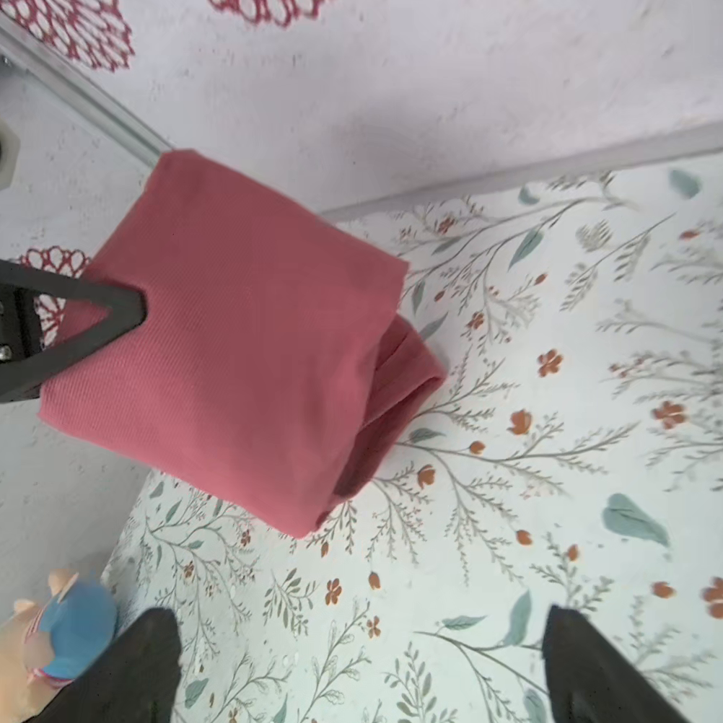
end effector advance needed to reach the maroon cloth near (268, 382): 6.6 inches
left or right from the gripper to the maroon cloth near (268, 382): left
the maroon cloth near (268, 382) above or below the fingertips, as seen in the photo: above
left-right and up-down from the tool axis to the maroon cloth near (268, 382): left by 2.0 inches / down by 1.5 inches
